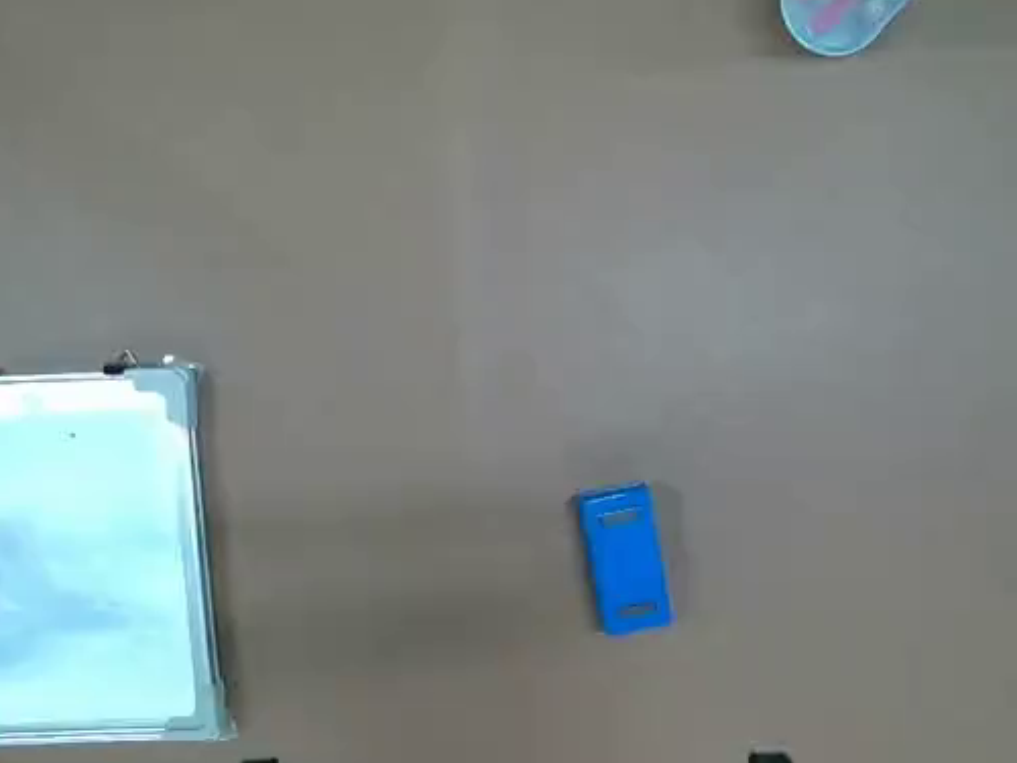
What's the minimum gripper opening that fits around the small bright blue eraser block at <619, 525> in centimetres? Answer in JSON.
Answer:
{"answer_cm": 5.2}
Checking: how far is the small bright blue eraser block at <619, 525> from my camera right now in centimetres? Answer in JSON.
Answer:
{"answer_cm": 58.6}
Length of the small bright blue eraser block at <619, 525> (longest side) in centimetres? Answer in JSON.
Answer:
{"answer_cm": 10.8}
